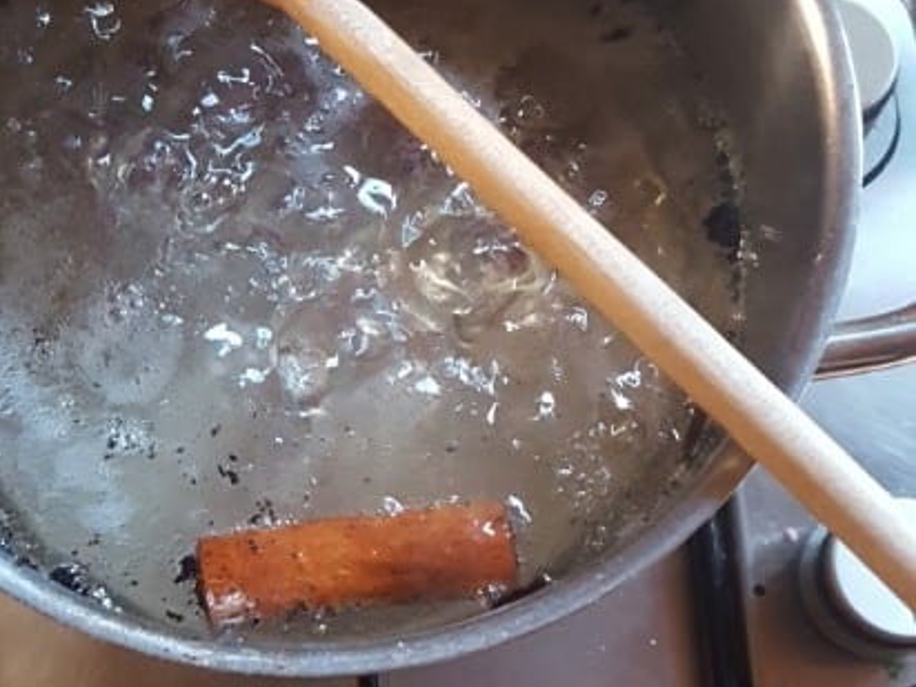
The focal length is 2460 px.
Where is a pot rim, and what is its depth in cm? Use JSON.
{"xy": [374, 648], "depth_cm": 47.8}
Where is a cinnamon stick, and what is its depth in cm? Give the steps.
Location: (356, 563)
Opposite edges: (198, 581), (514, 545)
Size in the image = √((514 − 198)² + (581 − 545)²) = 318 px
Real size ≈ 6.9 cm
Distance = focal length × real size / size in the image = 2460 × 6.9 / 318 = 53.4 cm
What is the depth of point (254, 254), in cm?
58.8
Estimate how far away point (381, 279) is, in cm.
58.5
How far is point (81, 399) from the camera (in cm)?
57.1
